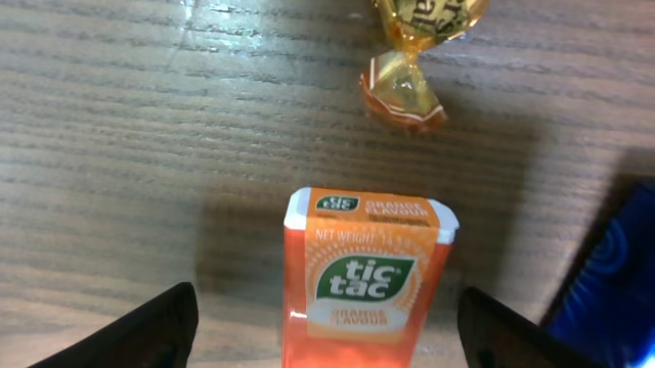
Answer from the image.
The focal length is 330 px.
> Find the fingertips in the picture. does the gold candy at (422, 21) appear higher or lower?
Higher.
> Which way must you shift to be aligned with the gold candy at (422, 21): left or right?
Right.
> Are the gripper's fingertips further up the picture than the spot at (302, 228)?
No.
